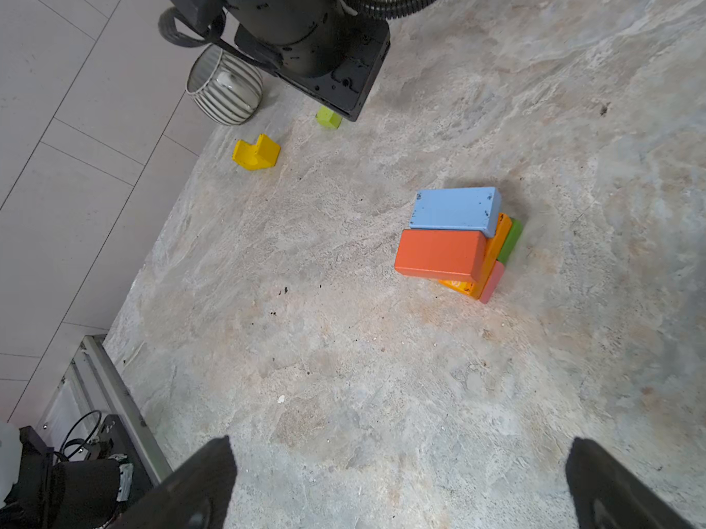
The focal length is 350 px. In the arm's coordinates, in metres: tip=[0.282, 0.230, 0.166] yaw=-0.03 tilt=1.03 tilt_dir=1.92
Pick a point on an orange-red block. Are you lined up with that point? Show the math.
Orange-red block: at (444, 255)
Going straight down, the gripper lands at: (523, 449)
Gap right in the picture ~ -0.023 m
Gap up in the picture ~ 0.108 m
Picture right, in the arm's axes = (cos(yaw), sin(yaw)) = (cos(-0.03), sin(-0.03)) = (1.000, -0.030)
Picture up, in the arm's axes = (-sin(yaw), cos(yaw)) = (0.030, 1.000)
Move = gap right * picture right + gap up * picture up = -0.023 * (1.000, -0.030) + 0.108 * (0.030, 1.000) = (-0.020, 0.109) m
New position = tip + move = (0.282, 0.230) + (-0.020, 0.109) = (0.262, 0.339) m
Distance to move = sqrt((-0.020)**2 + 0.109**2) = 0.111 m
Lined up (within 0.02 m)? 0.111 >= 0.02, so no
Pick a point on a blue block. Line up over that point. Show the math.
Blue block: at (452, 208)
Going straight down, the gripper lands at: (523, 449)
Gap right in the picture ~ -0.014 m
Gap up in the picture ~ 0.141 m
Picture right, in the arm's axes = (cos(yaw), sin(yaw)) = (cos(-0.03), sin(-0.03)) = (1.000, -0.030)
Picture up, in the arm's axes = (-sin(yaw), cos(yaw)) = (0.030, 1.000)
Move = gap right * picture right + gap up * picture up = -0.014 * (1.000, -0.030) + 0.141 * (0.030, 1.000) = (-0.010, 0.141) m
New position = tip + move = (0.282, 0.230) + (-0.010, 0.141) = (0.272, 0.371) m
Distance to move = sqrt((-0.010)**2 + 0.141**2) = 0.141 m
Lined up to begin with (within 0.02 m)? 0.141 >= 0.02, so no
